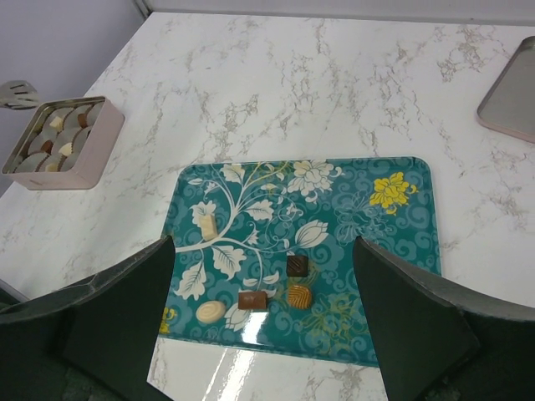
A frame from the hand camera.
Prompt: After rotating the frame by 180°, which direction from the caramel round, right or left, would you look to find the cream bar at (207,226)? Format: JSON
Response: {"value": "right"}

Prompt: Reading the image from its right edge, does the caramel round come later than the cream bar at (207,226)? Format: JSON
Response: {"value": "no"}

Prompt: For the dark square to switch to the other side of the gripper, must it move right or left in the camera's view? Format: JSON
Response: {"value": "left"}

Prompt: If the dark square slid straight away from the gripper, which way would it move across this image, right or left? Format: JSON
Response: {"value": "right"}

